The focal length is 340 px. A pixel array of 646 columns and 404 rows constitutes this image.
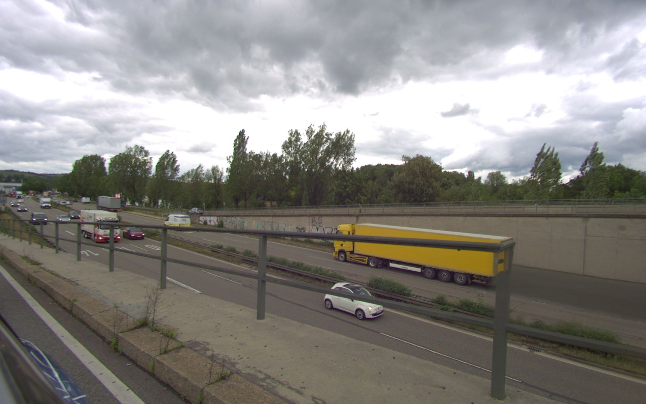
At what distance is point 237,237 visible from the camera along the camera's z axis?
173 feet

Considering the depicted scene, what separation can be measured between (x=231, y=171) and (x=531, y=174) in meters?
53.8

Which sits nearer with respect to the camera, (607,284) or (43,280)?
(43,280)

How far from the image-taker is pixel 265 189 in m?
64.2

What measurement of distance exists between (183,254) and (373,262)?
20.4m

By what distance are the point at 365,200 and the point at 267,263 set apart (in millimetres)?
27188

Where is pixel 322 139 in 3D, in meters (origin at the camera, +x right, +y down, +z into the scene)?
(0.90, -11.24, 62.97)

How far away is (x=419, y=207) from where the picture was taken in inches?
1666

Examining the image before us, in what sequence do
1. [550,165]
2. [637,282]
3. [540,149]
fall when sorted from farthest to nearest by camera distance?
1. [550,165]
2. [540,149]
3. [637,282]

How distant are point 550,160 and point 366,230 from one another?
90.7 ft

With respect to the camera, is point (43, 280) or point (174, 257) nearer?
point (43, 280)

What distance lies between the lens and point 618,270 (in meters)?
25.0

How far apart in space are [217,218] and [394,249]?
137ft

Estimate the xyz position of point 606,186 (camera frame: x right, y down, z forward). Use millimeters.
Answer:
(29384, -1393, 34177)

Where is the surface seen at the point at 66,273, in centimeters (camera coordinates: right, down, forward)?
(-531, 149, 710)

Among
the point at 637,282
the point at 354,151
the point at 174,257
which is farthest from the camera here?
the point at 354,151

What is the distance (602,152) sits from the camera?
35387 mm

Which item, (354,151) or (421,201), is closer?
(421,201)

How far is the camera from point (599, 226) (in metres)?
25.9

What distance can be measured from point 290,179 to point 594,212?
2242 inches

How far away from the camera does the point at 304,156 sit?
2630 inches

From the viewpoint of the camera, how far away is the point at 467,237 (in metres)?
26.4

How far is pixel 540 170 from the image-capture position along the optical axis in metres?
37.1
